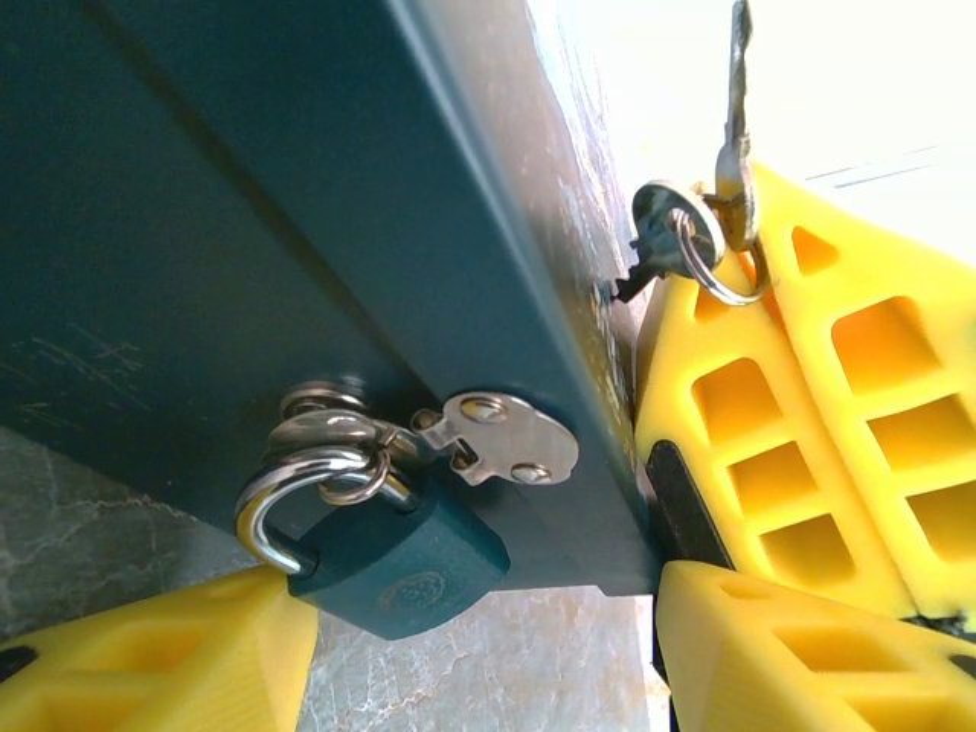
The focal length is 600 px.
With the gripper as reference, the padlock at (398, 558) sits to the left.
